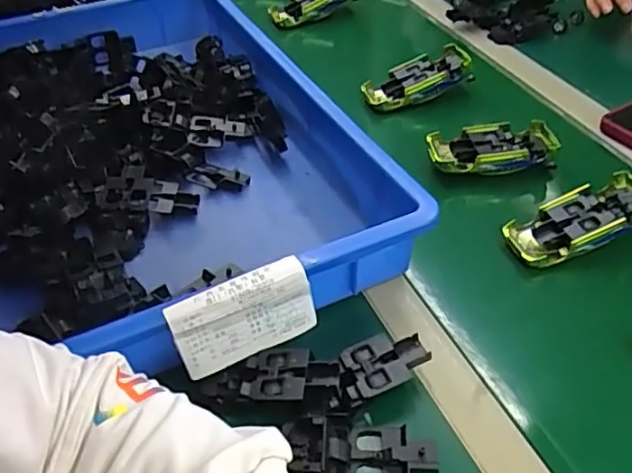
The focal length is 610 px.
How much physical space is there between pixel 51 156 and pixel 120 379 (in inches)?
12.87

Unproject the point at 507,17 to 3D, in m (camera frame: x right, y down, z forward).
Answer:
(0.276, -0.315, 0.872)

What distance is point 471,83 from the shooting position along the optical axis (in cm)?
75.0

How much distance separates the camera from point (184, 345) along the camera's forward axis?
0.42m

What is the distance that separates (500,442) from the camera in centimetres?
41.7

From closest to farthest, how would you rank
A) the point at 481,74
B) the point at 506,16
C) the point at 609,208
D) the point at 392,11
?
the point at 609,208, the point at 481,74, the point at 506,16, the point at 392,11

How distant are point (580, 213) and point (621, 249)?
0.05 metres

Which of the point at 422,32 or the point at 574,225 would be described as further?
the point at 422,32

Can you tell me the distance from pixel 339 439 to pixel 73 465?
17.6 cm

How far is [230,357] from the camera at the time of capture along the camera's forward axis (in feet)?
1.44

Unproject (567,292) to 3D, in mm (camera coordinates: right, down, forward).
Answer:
(222, 49, 535)

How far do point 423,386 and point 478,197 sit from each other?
27.1cm

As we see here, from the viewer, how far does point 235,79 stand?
26.71 inches

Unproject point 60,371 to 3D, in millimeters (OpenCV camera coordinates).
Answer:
(-130, 68, 307)

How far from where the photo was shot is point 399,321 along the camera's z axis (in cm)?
50.2

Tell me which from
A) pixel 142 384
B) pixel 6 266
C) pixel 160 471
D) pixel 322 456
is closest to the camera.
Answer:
pixel 160 471

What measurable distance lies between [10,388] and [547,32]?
0.84 metres

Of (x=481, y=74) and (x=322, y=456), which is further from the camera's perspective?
(x=481, y=74)

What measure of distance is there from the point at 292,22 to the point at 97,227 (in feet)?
1.68

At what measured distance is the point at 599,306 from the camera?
0.52m

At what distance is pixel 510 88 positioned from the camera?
2.475 ft

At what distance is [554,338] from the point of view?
0.51m

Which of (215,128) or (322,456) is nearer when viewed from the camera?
(322,456)
